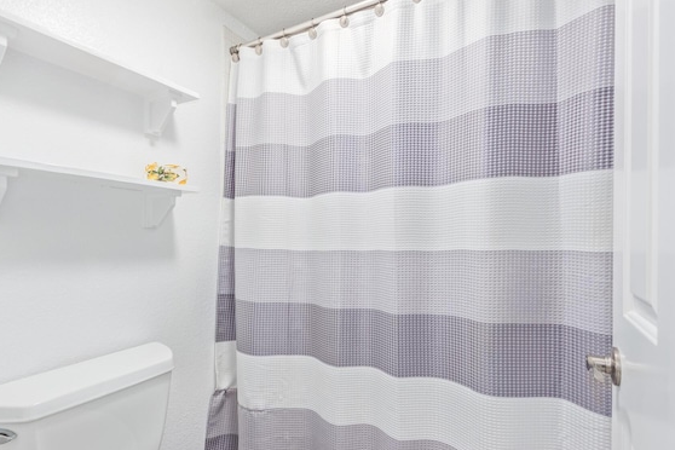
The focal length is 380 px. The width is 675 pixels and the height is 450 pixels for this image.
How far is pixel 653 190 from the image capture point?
449 millimetres

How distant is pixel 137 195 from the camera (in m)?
1.32

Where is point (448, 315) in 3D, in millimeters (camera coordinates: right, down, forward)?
(341, 277, 1139)

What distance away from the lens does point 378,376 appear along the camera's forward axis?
4.15 feet

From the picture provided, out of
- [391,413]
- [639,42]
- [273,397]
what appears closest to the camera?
[639,42]

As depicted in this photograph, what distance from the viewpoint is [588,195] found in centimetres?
88

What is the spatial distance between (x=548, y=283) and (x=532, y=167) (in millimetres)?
316

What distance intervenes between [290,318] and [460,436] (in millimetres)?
717

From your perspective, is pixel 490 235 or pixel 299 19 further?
pixel 299 19

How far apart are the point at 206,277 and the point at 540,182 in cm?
128

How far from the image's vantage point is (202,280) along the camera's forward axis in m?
1.56

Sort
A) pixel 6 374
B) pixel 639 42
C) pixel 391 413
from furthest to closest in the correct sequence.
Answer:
pixel 391 413, pixel 6 374, pixel 639 42

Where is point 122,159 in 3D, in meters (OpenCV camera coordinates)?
(-0.70, -0.21, 1.27)

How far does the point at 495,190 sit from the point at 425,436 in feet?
2.57

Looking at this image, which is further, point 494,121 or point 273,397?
point 273,397

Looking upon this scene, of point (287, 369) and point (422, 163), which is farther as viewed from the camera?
point (287, 369)

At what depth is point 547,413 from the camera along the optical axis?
96 cm

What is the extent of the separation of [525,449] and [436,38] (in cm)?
124

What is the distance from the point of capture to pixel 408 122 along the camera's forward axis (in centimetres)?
123

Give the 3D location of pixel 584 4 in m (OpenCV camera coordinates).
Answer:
(0.61, -0.54, 0.92)

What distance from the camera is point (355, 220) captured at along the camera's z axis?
135 centimetres

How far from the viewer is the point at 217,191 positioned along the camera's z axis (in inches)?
64.5

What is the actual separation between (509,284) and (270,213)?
913 mm
